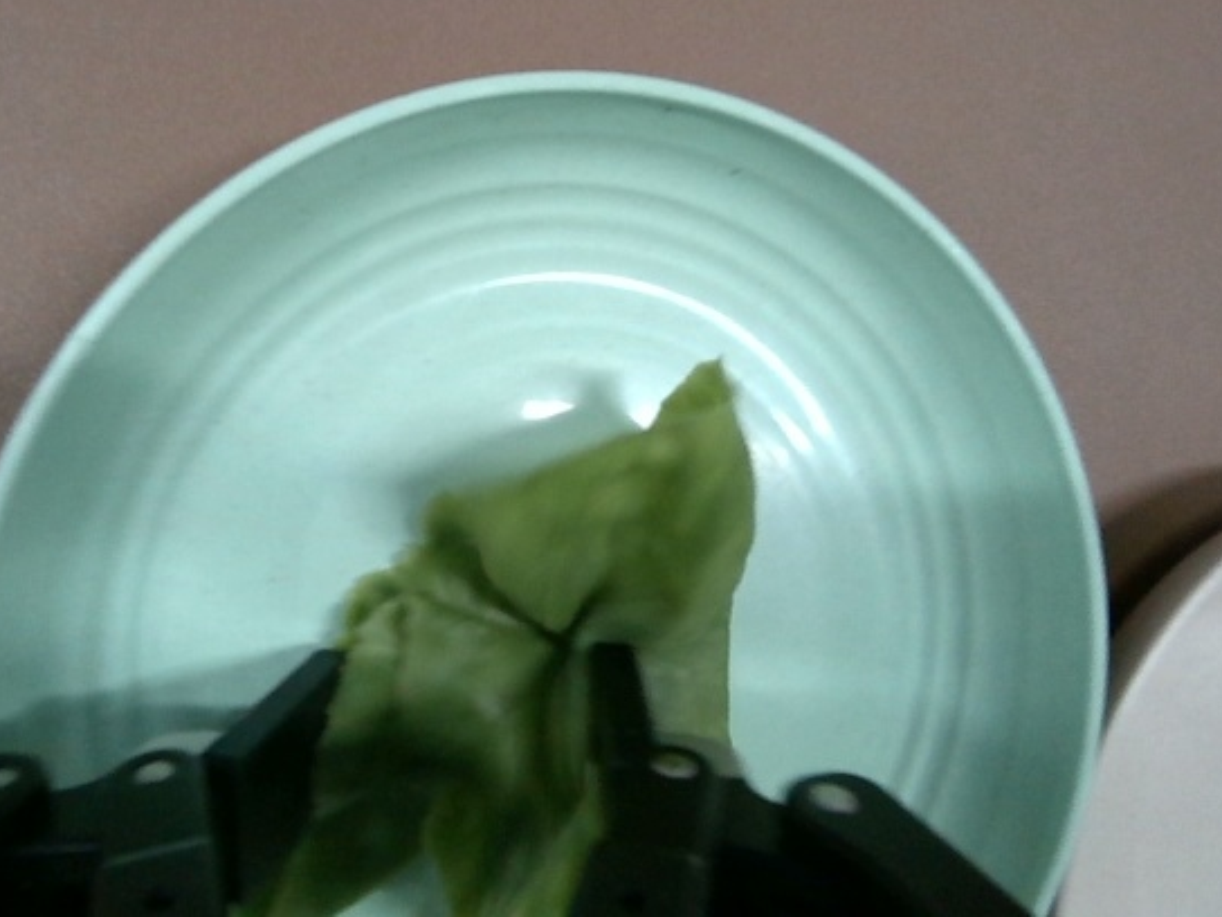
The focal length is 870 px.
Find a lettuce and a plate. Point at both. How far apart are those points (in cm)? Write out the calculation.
Lettuce: pixel (454, 742), depth ≈ 14.0 cm
Plate: pixel (459, 286), depth ≈ 15.6 cm
Gap across the image ≈ 7.5 cm
Depth gap = 15.6 − 14.0 = 1.6 cm
Distance = √(gap across the image² + depth gap²) = √(7.5² + 1.6²) = 7.7 cm
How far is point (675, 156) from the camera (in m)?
0.150
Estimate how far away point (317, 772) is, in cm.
13.7
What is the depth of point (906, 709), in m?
0.168
